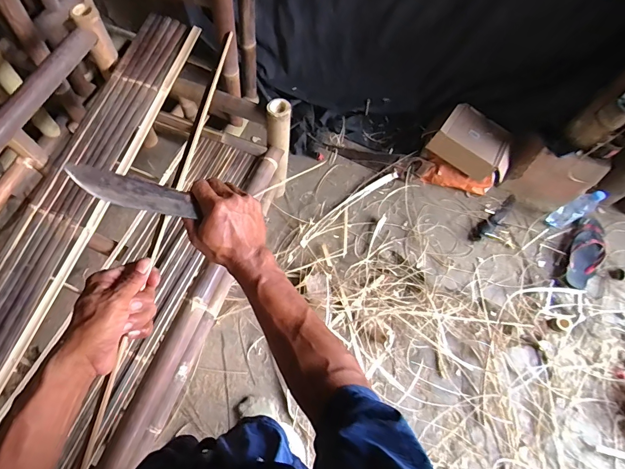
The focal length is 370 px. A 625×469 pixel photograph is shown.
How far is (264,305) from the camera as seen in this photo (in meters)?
0.437

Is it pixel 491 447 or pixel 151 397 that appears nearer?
pixel 151 397

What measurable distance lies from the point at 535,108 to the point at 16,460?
167.9 centimetres

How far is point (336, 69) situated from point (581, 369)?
1.438 meters

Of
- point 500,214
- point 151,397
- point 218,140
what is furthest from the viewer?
point 500,214

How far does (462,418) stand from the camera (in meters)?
1.291

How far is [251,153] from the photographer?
126.4cm

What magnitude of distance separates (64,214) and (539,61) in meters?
1.631

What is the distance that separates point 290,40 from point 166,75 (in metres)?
0.616

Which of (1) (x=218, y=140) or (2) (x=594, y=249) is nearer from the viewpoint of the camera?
(1) (x=218, y=140)

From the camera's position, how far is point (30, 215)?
1.017 metres

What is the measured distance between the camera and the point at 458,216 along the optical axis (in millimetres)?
1571

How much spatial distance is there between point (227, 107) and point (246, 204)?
2.771ft

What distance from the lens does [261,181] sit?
1215 mm

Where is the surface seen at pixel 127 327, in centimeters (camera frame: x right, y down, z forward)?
(-19.0, 9.5, 36.5)

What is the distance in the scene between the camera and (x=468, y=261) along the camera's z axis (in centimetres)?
151.2

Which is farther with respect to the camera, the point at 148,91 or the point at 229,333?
the point at 229,333

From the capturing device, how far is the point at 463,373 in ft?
4.382

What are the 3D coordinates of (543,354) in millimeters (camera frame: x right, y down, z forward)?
(803, 423, 1396)

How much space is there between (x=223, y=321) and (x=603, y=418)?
1315 millimetres

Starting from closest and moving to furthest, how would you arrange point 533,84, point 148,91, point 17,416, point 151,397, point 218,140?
1. point 17,416
2. point 151,397
3. point 148,91
4. point 218,140
5. point 533,84

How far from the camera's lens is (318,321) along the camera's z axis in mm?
437

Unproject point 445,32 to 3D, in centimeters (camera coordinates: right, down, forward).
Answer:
(48.1, -74.0, 142.2)
